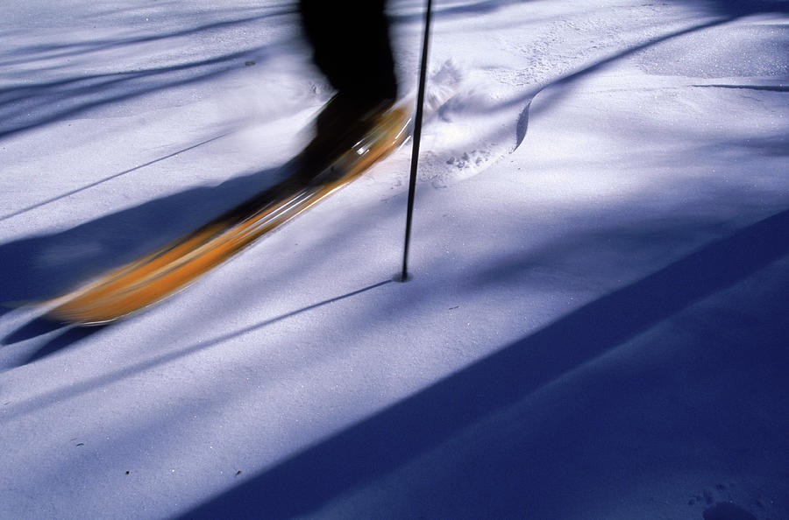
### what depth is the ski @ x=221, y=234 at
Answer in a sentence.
The camera is separated from the ski @ x=221, y=234 by 1.87 metres.

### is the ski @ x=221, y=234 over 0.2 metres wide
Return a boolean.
false

